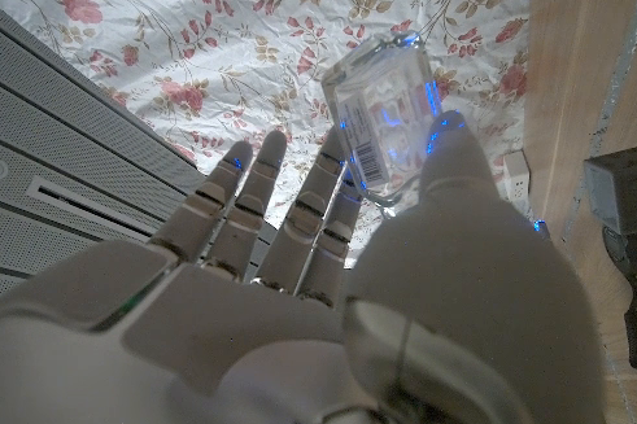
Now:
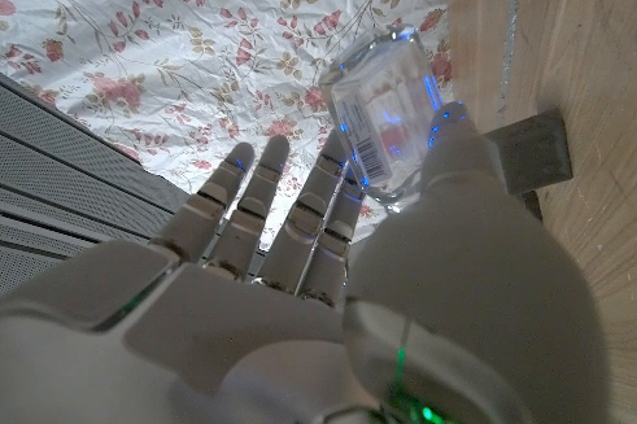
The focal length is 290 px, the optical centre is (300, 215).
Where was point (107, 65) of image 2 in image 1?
[175, 70]
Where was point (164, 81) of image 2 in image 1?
[225, 86]
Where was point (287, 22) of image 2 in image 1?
[353, 32]
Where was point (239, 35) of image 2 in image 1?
[303, 44]
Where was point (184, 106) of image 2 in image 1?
[242, 112]
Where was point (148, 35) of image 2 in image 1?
[216, 43]
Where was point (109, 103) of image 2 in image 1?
[173, 105]
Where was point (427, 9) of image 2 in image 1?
[506, 19]
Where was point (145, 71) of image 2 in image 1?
[209, 77]
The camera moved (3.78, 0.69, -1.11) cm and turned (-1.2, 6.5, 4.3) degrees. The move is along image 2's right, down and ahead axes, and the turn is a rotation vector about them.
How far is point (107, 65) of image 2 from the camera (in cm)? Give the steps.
Match in image 1: (175, 70)
Lens distortion: small, but non-square pixels can throw off triangulation
Depth by eye ≈ 59.7 cm
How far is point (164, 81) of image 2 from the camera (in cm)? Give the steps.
Match in image 1: (225, 86)
Lens distortion: small, but non-square pixels can throw off triangulation
Depth by eye ≈ 63.4 cm
